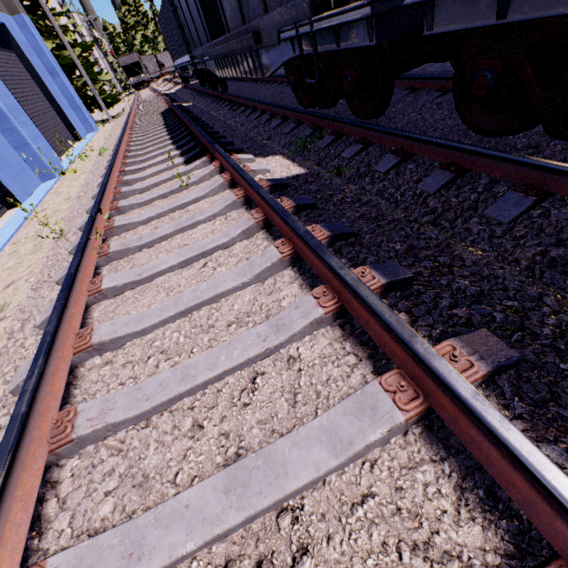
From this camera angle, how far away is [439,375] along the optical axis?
47.2 inches

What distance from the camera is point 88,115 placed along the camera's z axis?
15922 millimetres

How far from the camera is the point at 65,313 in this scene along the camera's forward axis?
2.40 meters

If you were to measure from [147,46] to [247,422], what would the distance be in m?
96.2

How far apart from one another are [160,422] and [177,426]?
4.7 inches

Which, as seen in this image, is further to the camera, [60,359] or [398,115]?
[398,115]

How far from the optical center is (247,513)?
3.98 ft

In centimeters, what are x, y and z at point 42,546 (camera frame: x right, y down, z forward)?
(-117, 127, 137)

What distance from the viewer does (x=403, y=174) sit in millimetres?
3254

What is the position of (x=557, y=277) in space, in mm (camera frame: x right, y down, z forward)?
(1772, -43, 1838)

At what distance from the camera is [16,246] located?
5.09m

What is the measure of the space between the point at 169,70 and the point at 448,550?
85609 millimetres

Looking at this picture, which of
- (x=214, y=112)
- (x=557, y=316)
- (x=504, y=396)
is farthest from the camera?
(x=214, y=112)

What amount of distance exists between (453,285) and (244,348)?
58.4 inches

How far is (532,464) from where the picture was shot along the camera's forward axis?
917 millimetres

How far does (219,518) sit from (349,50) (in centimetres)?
478

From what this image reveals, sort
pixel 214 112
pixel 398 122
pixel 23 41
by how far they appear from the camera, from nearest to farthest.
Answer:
pixel 398 122, pixel 214 112, pixel 23 41

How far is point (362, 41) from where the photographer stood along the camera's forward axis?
3285 mm

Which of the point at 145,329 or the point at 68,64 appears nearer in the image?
the point at 145,329

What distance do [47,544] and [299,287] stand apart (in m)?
1.98

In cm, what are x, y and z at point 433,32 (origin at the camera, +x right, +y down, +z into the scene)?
(138, -232, 262)

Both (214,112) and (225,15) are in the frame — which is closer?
(225,15)

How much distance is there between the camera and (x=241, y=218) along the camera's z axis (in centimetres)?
312
